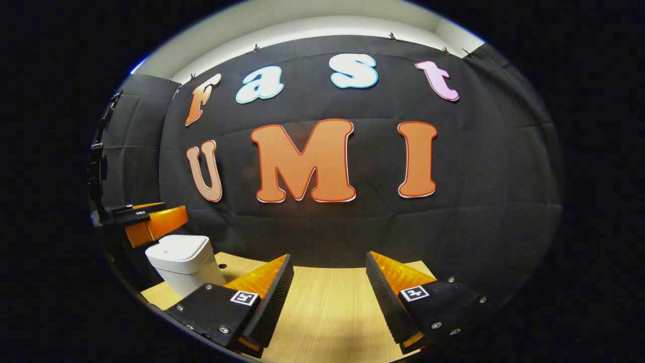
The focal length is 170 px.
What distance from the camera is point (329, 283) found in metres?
0.565

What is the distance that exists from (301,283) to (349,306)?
0.243 metres

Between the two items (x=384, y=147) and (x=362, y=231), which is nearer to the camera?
(x=384, y=147)

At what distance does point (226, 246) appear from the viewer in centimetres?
72.5

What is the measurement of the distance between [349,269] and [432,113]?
87.5cm

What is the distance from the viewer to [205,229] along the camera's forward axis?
0.717 meters

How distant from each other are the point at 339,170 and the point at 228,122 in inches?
22.03

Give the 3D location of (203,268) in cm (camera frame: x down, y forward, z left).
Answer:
(27.6, 31.0, 34.9)

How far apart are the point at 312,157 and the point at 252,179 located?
26.7 centimetres

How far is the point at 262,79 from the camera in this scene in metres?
0.558

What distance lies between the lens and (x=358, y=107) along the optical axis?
52.7 centimetres

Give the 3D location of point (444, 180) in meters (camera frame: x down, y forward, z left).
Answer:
(-0.024, 0.525, -0.496)

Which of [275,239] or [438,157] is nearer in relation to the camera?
[438,157]

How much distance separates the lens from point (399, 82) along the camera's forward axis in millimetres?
490

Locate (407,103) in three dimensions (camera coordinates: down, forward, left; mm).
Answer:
(-376, 500, -337)

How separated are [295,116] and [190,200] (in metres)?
0.781

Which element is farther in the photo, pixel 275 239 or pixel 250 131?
pixel 275 239

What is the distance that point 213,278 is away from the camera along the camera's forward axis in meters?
0.344

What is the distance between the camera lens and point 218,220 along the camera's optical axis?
2.253ft

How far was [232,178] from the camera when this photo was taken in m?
0.623

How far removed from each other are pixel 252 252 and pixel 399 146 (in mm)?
862
